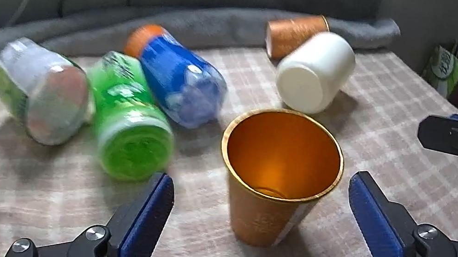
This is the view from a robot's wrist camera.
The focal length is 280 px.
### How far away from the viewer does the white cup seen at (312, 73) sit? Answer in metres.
About 0.287 metres.

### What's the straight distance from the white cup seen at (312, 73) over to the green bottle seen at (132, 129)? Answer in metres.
It comes to 0.181 metres.

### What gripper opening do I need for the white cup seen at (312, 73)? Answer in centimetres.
Best guess: 6.6 centimetres.

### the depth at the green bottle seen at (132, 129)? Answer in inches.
Depth: 7.3 inches.

